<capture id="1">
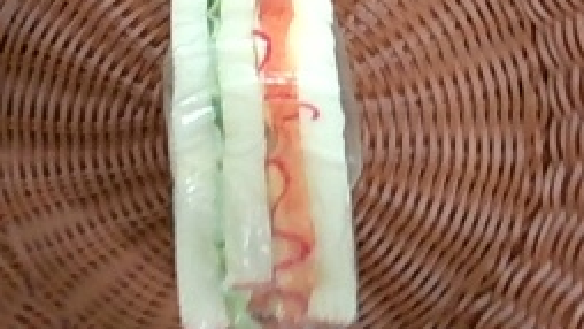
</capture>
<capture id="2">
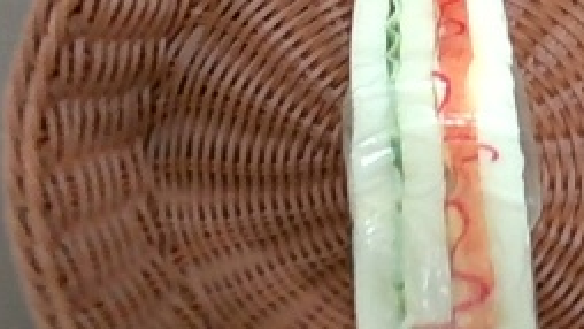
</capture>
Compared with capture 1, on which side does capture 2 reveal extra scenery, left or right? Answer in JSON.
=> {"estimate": "left"}
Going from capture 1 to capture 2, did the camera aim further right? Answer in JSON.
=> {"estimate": "no"}
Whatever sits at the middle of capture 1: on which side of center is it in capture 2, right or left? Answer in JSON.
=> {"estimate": "right"}
